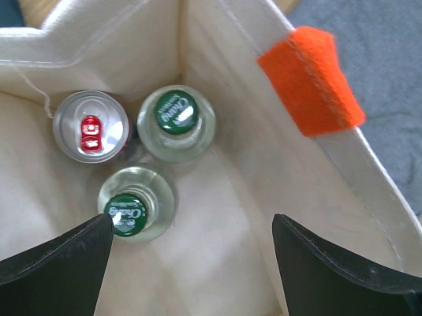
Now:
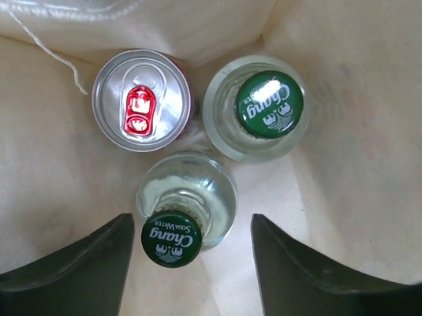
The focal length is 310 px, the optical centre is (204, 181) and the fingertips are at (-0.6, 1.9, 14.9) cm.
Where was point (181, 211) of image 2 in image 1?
[129, 193]
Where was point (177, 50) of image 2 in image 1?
[112, 86]
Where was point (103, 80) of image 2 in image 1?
[61, 114]
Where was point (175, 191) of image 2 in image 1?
[125, 187]
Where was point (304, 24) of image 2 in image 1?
[199, 61]
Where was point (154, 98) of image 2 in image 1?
[101, 123]
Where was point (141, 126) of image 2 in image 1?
[93, 144]
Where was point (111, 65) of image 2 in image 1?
[66, 103]
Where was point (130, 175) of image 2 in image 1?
[90, 188]
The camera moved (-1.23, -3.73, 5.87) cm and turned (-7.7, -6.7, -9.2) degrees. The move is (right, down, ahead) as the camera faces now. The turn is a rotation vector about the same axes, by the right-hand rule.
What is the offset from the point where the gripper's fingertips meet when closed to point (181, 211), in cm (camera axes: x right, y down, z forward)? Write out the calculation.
Match in image 1: (129, 193)
Lens distortion: small
Without the rotation = (129, 193) rotated by (7.7, 6.7, 9.2) degrees = (168, 142)
Shift in y = 142 − 211 = -69 px
Pixels from centre = 142 − 181 = -39 px
Depth = (focal length × move down − pixels from centre × move ahead) / shift = (310 × (-3.73) − (-39) × 5.87) / (-69) = (-1156.3 − (-228.93)) / (-69) = -927.37 / (-69) = 13.4 cm
Right of the camera = (x − centre x) × depth / focal length = (181 − 204) × 13.4 / 310 = -1.0 cm
Down from the camera = (y − centre y) × depth / focal length = (211 − 181) × 13.4 / 310 = 1.3 cm
From the fingertips = (right, down, depth) − fingertips = (-1.0, 1.3, 13.4) − (-0.6, 1.9, 14.9) = (-0.4, -0.6, -1.5) cm
Between the fingers? maybe
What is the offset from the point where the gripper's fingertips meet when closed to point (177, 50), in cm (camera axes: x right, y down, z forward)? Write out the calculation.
Match in image 1: (112, 86)
Lens distortion: small
Without the rotation = (112, 86) rotated by (7.7, 6.7, 9.2) degrees = (166, 30)
Shift in y = 30 − 50 = -20 px
Pixels from centre = 30 − 181 = -151 px
Depth = (focal length × move down − pixels from centre × move ahead) / shift = (310 × (-3.73) − (-151) × 5.87) / (-20) = (-1156.3 − (-886.37)) / (-20) = -269.93 / (-20) = 13.5 cm
Right of the camera = (x − centre x) × depth / focal length = (177 − 204) × 13.5 / 310 = -1.2 cm
Down from the camera = (y − centre y) × depth / focal length = (50 − 181) × 13.5 / 310 = -5.7 cm
From the fingertips = (right, down, depth) − fingertips = (-1.2, -5.7, 13.5) − (-0.6, 1.9, 14.9) = (-0.6, -7.6, -1.4) cm
Between the fingers? no
